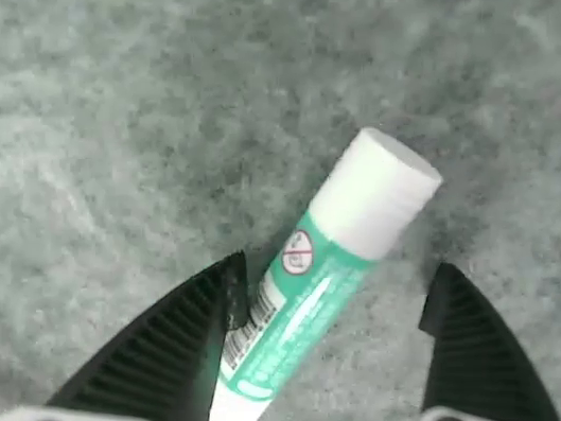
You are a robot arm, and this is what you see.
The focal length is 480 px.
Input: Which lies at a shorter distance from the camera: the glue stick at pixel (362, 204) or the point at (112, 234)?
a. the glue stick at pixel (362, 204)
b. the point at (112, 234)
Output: a
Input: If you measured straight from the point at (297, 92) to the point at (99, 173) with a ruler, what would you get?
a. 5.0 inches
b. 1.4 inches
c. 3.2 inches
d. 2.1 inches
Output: d
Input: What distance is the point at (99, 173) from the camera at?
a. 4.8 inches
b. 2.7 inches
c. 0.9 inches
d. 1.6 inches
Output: a
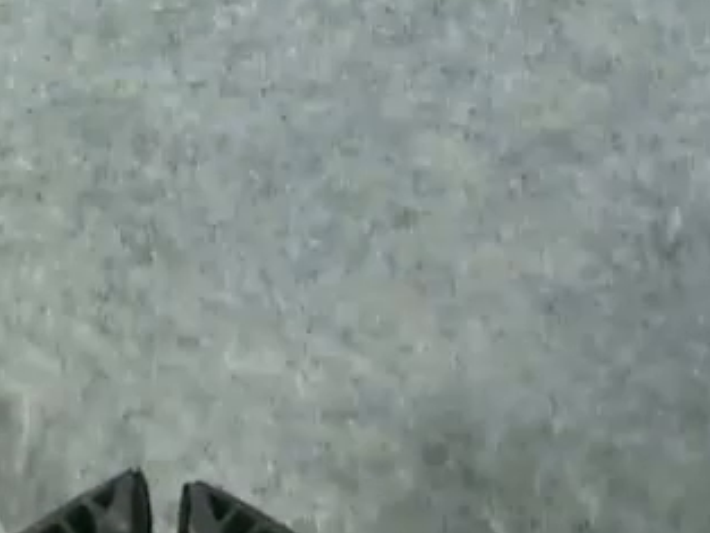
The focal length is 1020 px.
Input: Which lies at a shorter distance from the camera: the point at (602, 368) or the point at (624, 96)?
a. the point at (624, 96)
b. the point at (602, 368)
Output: b
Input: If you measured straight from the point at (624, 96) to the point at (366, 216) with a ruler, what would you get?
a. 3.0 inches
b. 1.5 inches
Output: a
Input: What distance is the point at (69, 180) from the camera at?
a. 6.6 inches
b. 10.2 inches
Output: b
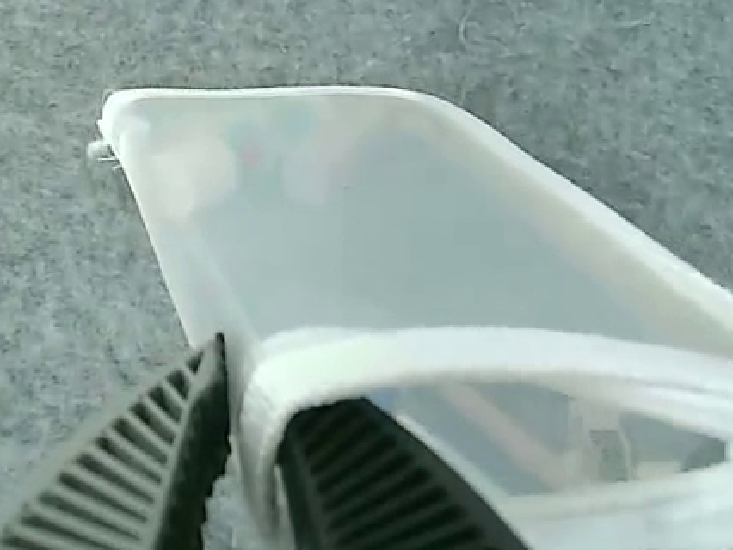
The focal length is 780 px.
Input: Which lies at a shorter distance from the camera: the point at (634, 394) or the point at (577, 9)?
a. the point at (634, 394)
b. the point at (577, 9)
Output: a
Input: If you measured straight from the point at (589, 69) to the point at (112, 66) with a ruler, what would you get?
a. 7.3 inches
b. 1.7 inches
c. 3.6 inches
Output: a
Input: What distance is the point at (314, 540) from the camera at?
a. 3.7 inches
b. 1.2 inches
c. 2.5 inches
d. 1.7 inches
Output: a
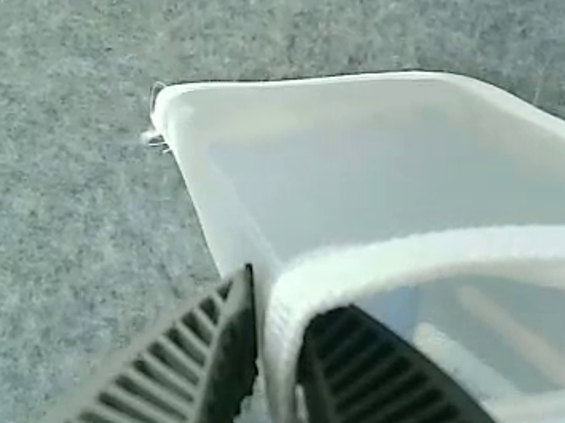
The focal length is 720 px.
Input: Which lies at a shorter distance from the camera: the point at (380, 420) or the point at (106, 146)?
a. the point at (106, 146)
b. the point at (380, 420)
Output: b
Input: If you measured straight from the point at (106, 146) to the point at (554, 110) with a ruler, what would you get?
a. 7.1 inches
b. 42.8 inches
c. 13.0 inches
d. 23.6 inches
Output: a
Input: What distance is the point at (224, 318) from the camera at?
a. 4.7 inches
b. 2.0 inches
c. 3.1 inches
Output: a
